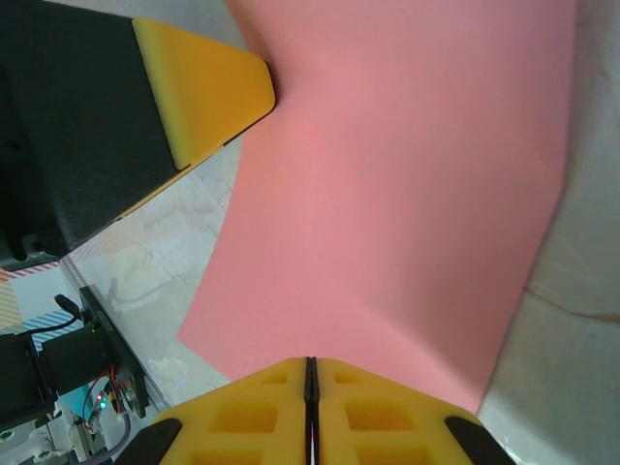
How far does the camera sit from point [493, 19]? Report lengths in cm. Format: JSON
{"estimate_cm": 6.8}
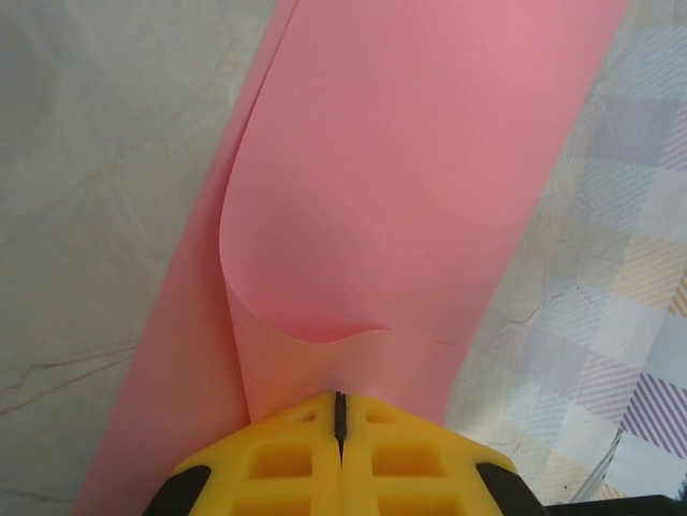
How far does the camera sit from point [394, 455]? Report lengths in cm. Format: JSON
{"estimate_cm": 7.0}
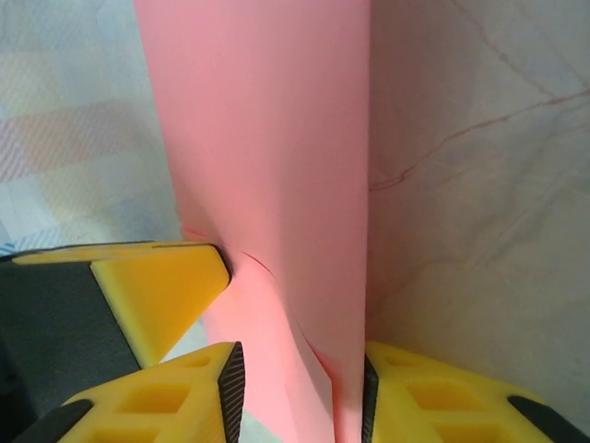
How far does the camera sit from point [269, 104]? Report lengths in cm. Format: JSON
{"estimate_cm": 8.5}
